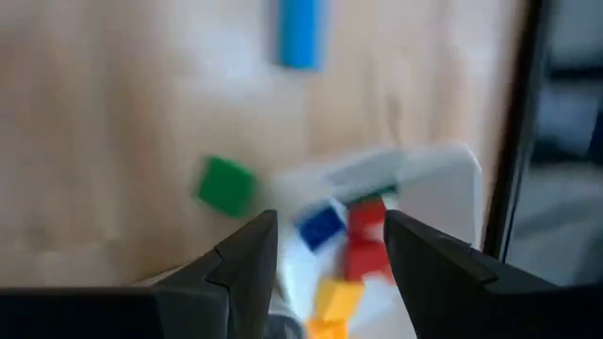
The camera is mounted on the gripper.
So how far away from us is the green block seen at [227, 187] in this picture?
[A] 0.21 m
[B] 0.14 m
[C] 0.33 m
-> A
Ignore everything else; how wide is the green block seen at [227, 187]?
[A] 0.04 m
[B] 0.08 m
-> A
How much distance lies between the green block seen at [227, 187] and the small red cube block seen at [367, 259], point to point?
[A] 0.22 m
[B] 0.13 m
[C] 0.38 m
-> B
